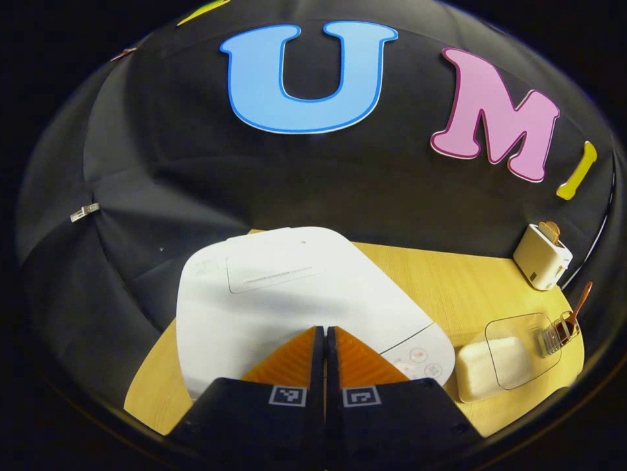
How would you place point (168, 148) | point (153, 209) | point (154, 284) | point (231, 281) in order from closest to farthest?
point (231, 281) < point (168, 148) < point (153, 209) < point (154, 284)

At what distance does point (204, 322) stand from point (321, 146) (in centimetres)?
38.0

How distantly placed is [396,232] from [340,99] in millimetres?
393

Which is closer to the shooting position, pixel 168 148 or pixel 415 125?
pixel 415 125

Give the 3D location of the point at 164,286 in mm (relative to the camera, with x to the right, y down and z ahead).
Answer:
(-537, 202, 589)

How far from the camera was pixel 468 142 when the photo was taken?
0.293m

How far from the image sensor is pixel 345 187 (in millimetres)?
442

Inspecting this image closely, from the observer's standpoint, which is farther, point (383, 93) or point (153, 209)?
point (153, 209)

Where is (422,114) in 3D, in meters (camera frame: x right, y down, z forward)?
(0.195, -0.253, 0.284)

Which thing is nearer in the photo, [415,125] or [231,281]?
[231,281]

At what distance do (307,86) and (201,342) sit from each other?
17.57 inches

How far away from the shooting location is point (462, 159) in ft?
1.069

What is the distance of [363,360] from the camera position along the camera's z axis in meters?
0.096

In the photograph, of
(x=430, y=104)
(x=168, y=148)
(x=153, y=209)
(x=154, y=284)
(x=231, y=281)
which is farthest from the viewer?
(x=154, y=284)

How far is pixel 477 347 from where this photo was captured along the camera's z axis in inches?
9.33

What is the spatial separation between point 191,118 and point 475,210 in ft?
2.381

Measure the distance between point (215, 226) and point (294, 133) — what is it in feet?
1.386

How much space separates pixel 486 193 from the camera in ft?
1.196

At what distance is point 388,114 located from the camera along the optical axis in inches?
11.84

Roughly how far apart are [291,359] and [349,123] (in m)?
0.388

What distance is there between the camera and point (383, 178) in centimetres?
40.8

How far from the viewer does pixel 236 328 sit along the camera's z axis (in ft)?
0.596

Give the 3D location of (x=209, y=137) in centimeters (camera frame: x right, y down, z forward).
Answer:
(-23.4, -24.6, 37.7)
